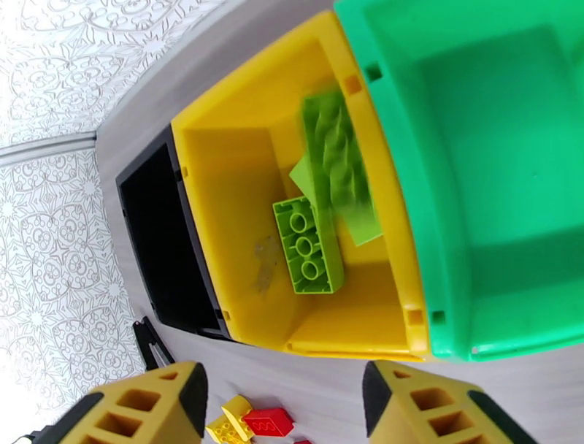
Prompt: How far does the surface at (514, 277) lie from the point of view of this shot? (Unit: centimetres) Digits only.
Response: 13.6

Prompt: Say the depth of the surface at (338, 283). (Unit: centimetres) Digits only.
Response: 19.5

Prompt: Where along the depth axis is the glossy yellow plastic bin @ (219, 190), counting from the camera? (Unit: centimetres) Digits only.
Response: 18.2

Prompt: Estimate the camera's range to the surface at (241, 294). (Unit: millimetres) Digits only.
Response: 182

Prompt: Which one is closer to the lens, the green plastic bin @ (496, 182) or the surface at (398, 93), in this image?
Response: surface at (398, 93)

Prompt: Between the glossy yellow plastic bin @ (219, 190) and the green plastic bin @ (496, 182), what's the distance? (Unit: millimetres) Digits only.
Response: 161

